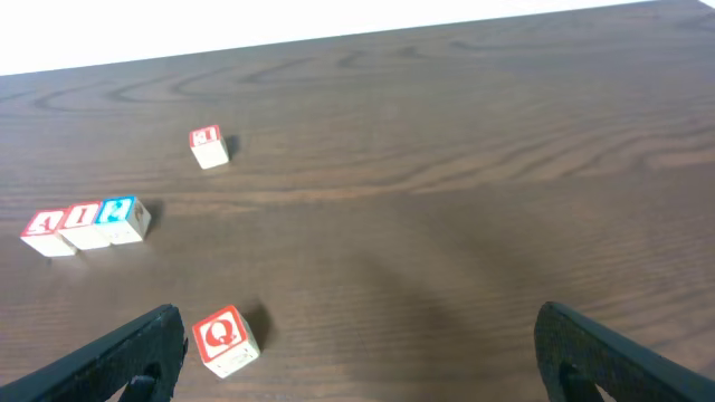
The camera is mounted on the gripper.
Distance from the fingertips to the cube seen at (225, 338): 17.1 cm.
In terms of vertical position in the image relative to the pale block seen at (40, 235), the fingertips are further down.
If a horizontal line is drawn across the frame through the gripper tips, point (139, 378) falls below it.
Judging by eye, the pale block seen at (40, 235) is 30.8 cm from the camera.
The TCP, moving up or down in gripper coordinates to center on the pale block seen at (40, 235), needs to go 8.4 cm down.
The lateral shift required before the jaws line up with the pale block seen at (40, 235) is 27.0 cm to the left.
